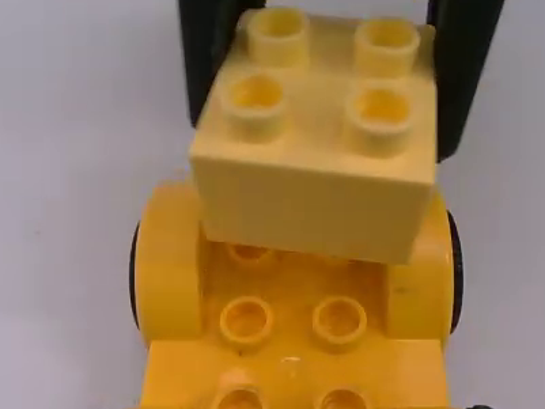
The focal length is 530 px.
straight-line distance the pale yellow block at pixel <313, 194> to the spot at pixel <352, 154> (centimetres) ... 0.8
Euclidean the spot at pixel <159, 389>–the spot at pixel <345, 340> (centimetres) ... 3.3
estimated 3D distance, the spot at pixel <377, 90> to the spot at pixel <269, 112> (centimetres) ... 1.6
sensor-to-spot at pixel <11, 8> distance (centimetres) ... 20.9
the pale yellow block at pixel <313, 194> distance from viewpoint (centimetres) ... 7.3
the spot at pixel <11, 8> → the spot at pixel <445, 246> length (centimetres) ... 19.3
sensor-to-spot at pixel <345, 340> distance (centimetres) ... 8.8
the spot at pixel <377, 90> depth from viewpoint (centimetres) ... 7.4
